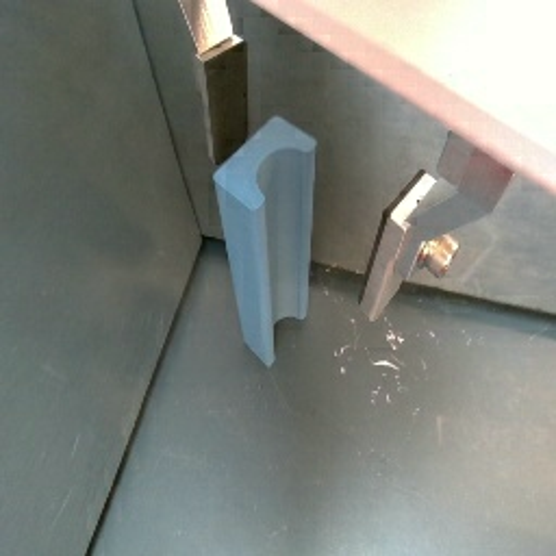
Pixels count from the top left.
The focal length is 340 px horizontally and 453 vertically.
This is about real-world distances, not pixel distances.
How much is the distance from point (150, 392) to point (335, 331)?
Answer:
roughly 4.5 inches
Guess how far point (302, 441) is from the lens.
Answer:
Maybe 7.2 inches.
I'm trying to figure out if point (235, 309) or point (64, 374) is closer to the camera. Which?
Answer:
Pretty sure it's point (64, 374).
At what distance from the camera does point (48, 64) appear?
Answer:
Approximately 7.3 inches.
